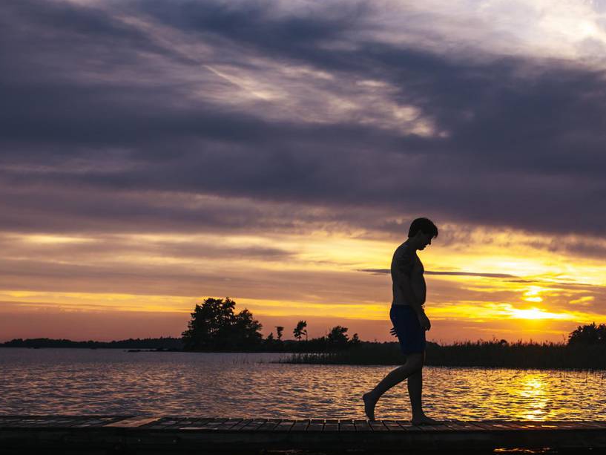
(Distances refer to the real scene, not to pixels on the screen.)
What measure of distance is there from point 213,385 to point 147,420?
21.9m

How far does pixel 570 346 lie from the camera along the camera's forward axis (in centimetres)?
4839

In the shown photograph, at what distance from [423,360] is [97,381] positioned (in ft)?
99.7

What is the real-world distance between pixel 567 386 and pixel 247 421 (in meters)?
20.3

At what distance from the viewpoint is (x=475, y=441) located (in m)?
10.9

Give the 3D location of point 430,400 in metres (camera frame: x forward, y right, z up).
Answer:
(22.52, 3.60, -4.89)

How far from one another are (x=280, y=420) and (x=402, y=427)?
2.02 m

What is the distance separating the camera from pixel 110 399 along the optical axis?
24720mm

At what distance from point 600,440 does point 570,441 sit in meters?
0.44

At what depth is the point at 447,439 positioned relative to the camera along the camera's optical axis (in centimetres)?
1099

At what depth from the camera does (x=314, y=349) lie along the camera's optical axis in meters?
70.8

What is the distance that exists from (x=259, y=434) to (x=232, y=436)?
385 millimetres

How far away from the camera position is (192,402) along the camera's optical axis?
23.1 metres

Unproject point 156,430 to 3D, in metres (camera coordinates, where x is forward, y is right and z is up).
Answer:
(11.56, -2.03, -2.86)

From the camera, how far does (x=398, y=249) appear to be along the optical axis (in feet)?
35.9

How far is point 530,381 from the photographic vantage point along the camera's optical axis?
3357 centimetres

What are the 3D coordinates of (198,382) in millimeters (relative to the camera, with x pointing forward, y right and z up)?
(37072, -4648, -7006)

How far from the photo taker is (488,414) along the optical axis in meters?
18.0
